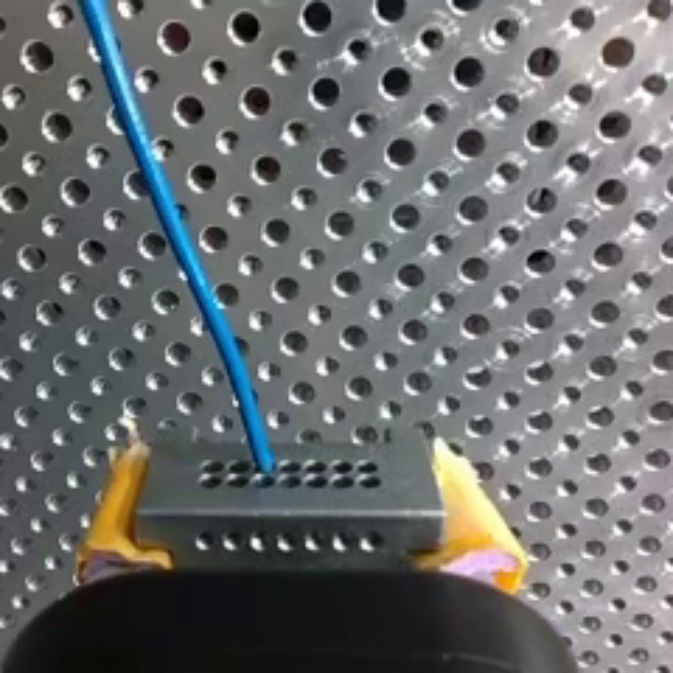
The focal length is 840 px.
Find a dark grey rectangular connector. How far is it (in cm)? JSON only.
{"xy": [343, 511], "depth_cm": 11.2}
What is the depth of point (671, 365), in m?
0.281
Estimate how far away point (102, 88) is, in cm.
24.5
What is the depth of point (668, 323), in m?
0.272
